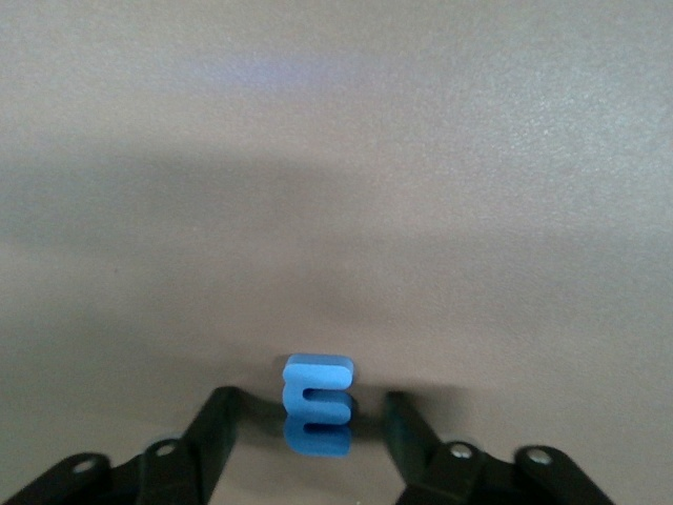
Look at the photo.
Which is further off, the surface at (145, 423) or the surface at (329, 150)? Answer in a sentence. Answer: It's the surface at (145, 423).
Which is further off, the surface at (156, 367) or the surface at (554, 233)? Answer in a sentence. Answer: It's the surface at (156, 367).
Which is further off, the surface at (629, 112) or the surface at (545, 429)? Answer in a sentence. Answer: It's the surface at (545, 429).
Is the surface at (174, 427) more than 7.1cm from where the picture was taken? (Y/N) Answer: Y.
